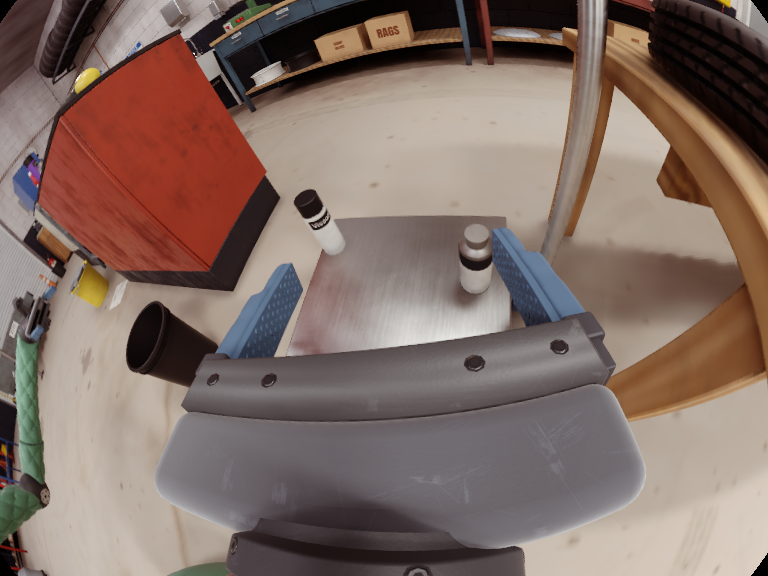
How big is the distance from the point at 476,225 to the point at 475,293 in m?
0.172

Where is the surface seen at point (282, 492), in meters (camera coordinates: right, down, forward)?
(-0.019, 0.038, 0.040)

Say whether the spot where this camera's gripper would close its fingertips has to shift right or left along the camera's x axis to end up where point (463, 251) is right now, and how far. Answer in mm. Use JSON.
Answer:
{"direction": "right", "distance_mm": 143}

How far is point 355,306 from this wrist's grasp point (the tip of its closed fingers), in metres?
0.527

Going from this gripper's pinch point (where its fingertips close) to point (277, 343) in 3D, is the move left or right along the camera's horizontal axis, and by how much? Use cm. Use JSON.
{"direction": "left", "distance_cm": 5.5}

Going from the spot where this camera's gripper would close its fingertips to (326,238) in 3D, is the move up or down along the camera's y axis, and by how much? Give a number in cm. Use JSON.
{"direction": "up", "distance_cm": 11.4}

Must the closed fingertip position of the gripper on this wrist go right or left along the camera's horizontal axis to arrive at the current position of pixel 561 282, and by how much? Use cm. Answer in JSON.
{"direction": "right", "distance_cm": 6.3}

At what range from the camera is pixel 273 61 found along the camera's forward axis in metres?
2.231

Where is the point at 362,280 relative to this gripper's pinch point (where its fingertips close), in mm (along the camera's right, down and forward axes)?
(-58, -4, 552)

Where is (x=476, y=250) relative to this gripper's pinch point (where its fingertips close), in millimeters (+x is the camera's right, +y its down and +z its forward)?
(164, -53, 338)

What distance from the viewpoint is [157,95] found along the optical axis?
49.4 cm

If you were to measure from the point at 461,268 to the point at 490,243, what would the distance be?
0.088 meters

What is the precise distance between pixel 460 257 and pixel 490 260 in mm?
59

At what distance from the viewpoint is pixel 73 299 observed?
175.3 cm

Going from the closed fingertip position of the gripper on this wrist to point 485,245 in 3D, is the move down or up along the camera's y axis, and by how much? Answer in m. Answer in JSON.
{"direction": "up", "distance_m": 0.062}

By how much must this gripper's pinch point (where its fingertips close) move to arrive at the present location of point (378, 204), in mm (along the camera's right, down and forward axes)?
(-23, -276, 799)

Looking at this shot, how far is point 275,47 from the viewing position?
2.073 m

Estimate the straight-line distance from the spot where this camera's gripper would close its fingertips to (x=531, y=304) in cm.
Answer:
7.9

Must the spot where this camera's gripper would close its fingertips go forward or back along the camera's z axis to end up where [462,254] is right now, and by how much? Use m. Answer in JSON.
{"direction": "forward", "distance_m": 0.358}

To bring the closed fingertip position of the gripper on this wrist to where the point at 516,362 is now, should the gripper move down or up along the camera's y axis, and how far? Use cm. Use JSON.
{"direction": "down", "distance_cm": 3.1}
